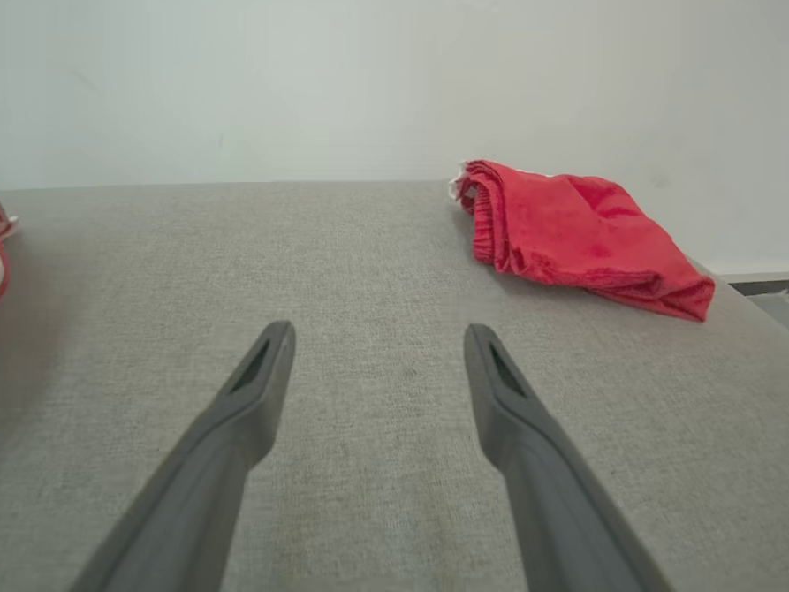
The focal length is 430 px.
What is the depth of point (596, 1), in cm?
55.8
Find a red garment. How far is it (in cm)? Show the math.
Position in the image: (567, 232)
Edges: (461, 202), (688, 260)
Span in the image = sqrt((688 - 461)^2 + (260 - 202)^2) = 234 px
Real span ≈ 16.3 cm
Distance from the camera = focal length * real span / span in the image = 430 * 16.3 / 234 = 30.0 cm
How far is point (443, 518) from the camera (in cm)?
16.3
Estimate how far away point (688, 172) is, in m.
0.717
